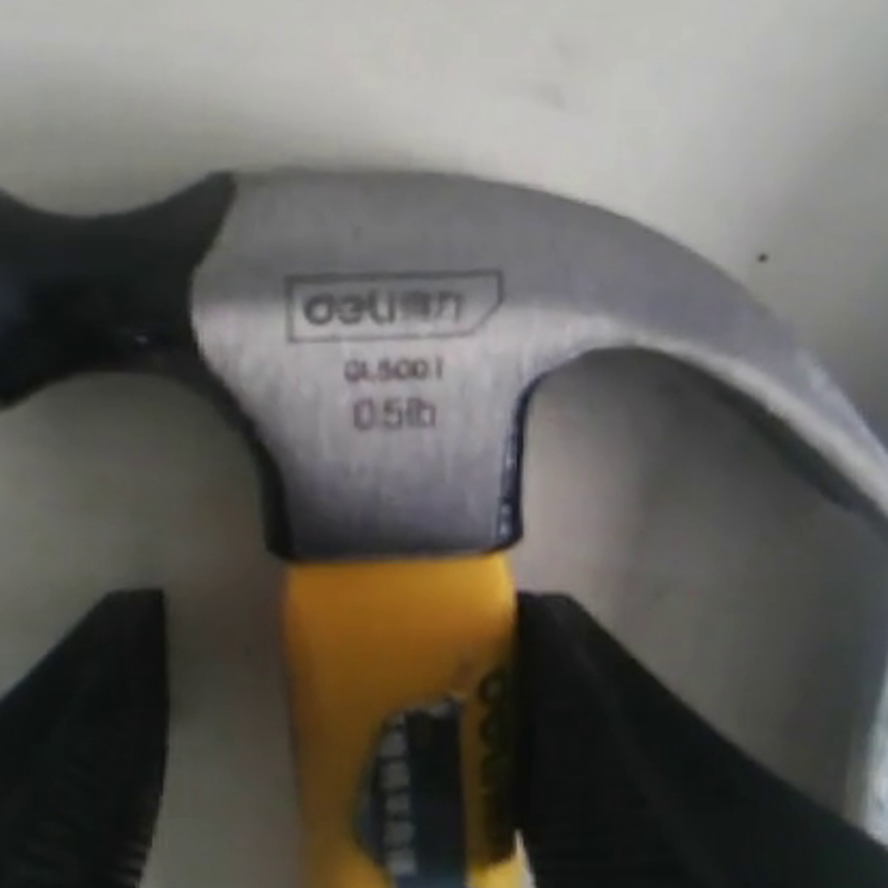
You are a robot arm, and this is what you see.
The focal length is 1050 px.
| hand move to the handle near column 397, row 644 (m; count right and up and forward as positive) | (+0.00, +0.01, -0.01) |
